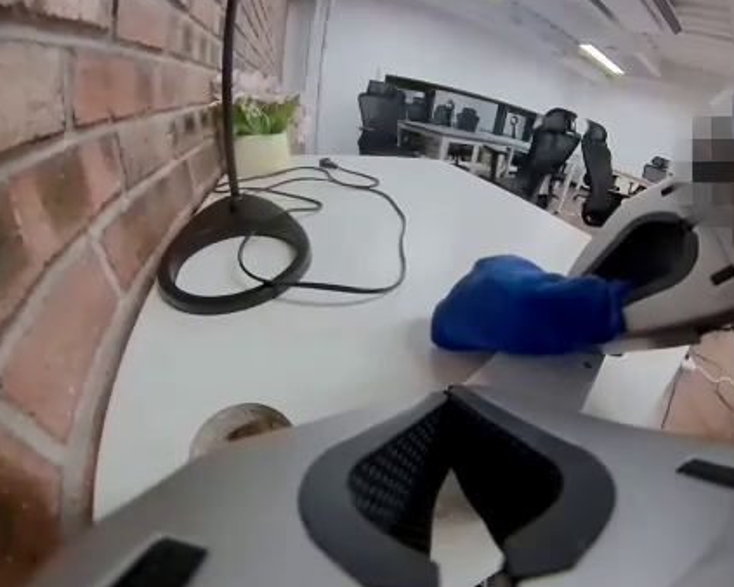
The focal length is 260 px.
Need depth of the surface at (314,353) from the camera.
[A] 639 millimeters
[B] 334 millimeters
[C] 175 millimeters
[C]
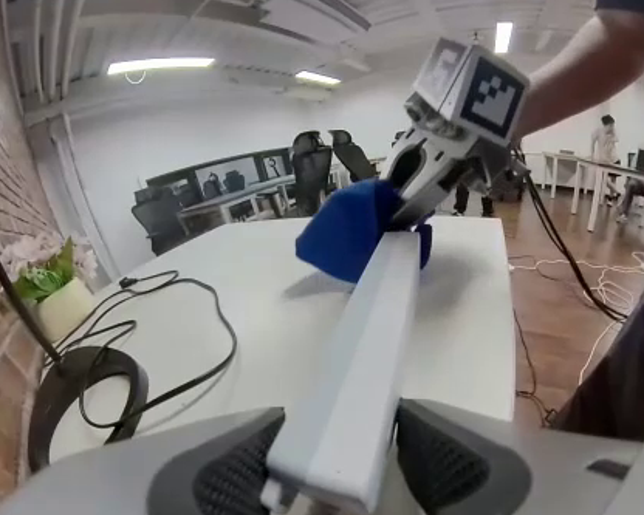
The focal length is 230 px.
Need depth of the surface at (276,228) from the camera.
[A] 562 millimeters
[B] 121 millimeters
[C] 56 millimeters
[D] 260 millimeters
[A]
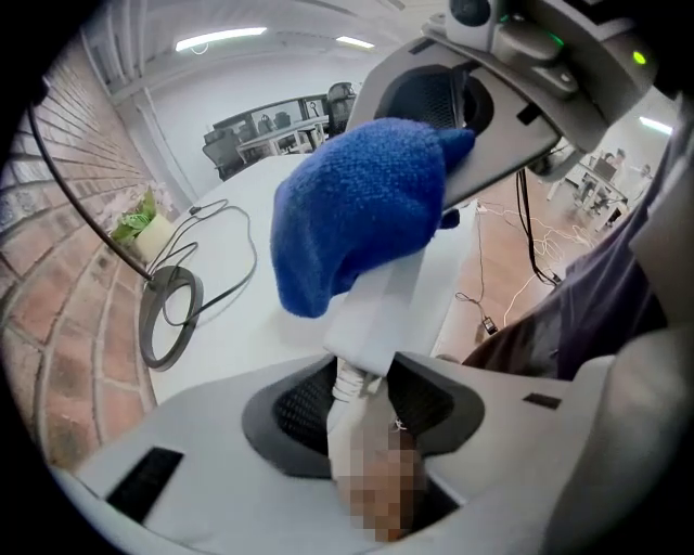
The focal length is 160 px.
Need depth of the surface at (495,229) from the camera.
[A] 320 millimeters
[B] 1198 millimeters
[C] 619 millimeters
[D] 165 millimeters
[B]
